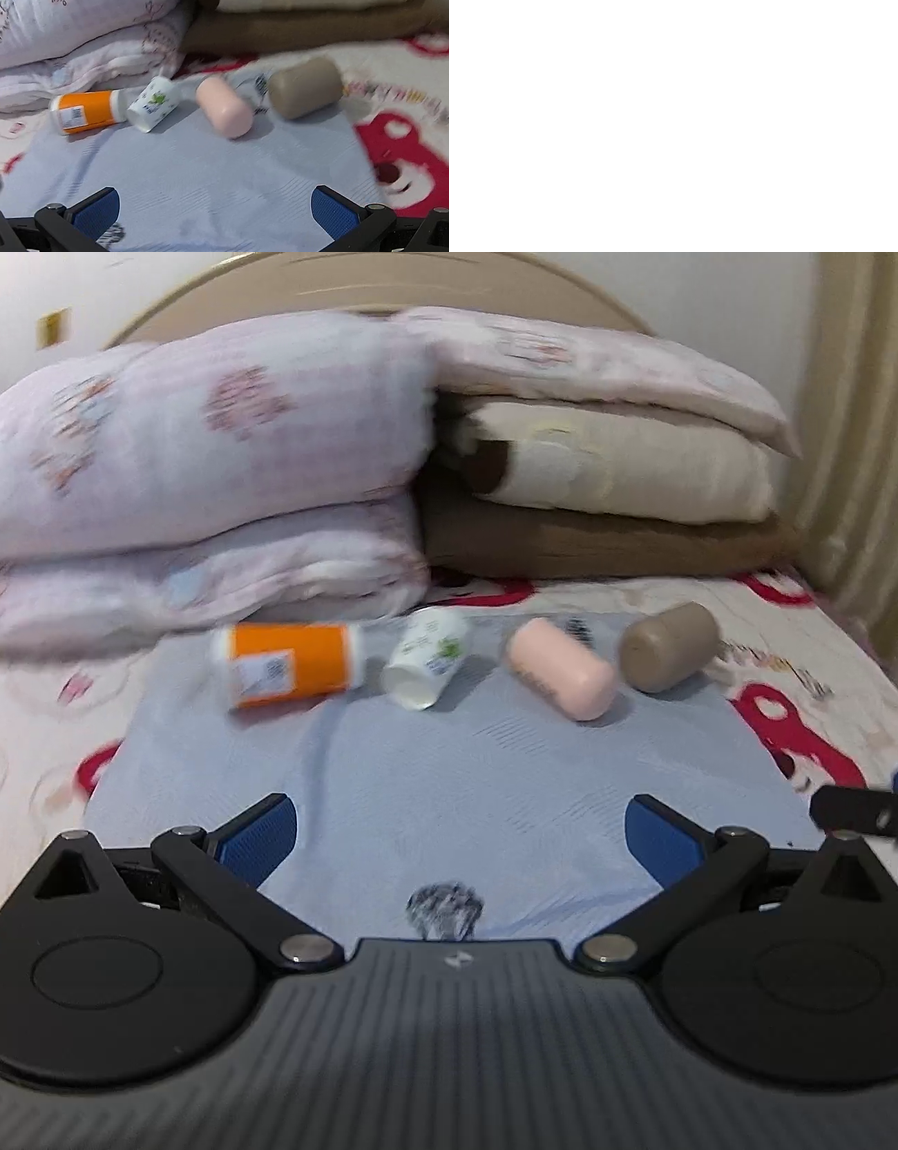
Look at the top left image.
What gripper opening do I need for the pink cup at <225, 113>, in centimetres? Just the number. 5.8
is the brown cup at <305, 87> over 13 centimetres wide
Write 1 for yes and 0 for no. 0
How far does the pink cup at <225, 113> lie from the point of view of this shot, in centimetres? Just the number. 42.8
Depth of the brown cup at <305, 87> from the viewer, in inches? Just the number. 16.6
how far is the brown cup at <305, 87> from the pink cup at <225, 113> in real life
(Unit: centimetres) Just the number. 12.4
